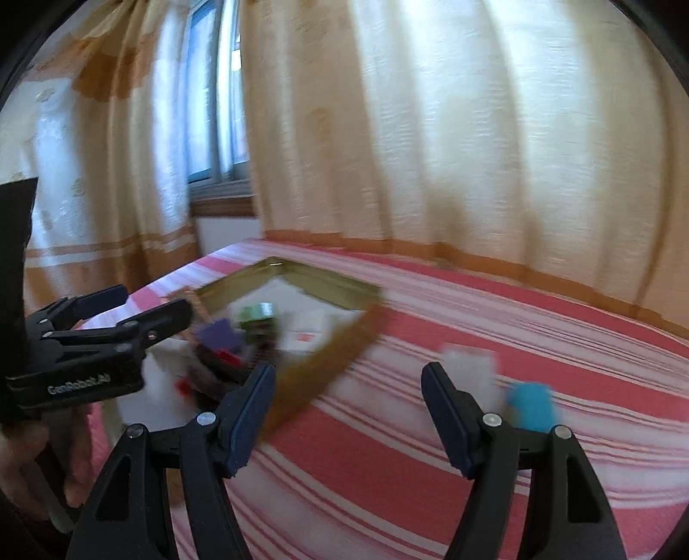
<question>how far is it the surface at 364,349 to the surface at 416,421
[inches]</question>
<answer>~3.5 inches</answer>
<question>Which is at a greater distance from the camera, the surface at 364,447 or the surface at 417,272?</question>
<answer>the surface at 417,272</answer>
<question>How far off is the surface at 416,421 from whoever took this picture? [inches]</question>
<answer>~7.5 inches</answer>
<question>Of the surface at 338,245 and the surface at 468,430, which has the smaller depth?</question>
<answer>the surface at 468,430</answer>
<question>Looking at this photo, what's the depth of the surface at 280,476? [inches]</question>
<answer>~5.9 inches</answer>
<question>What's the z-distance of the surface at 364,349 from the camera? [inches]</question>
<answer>~10.1 inches</answer>
